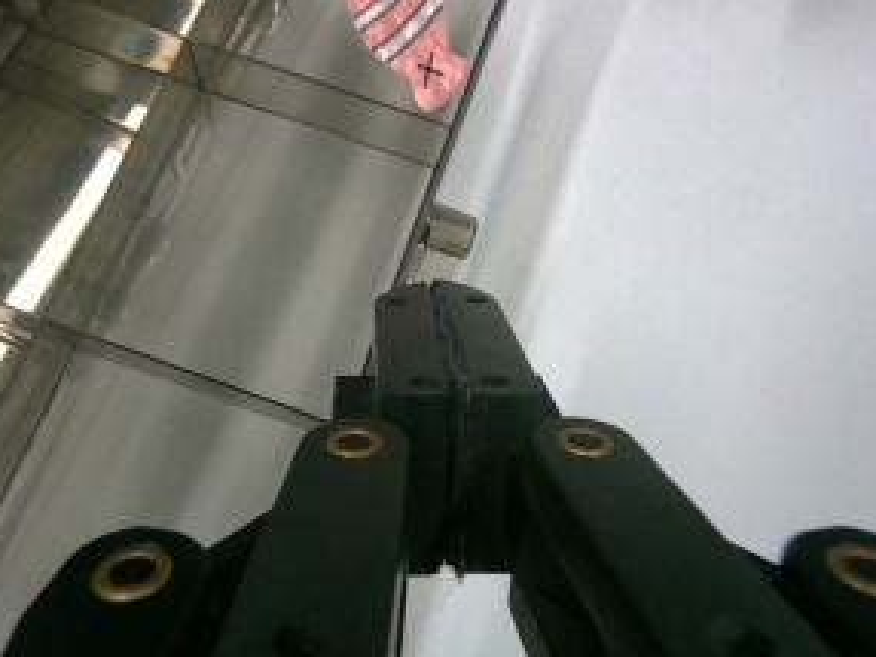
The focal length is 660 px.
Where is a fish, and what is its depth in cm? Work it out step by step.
Pixel: (401, 25)
Edges: (380, 58), (448, 30)
Apparent span = √((448 - 380)² + (58 - 30)²) = 74 px
Actual span ≈ 1.8 cm
Distance from the camera = focal length · actual span / apparent span = 660 · 1.8 / 74 = 16.1 cm
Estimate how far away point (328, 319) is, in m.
0.182
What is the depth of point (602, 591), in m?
0.060
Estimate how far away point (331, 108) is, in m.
0.204
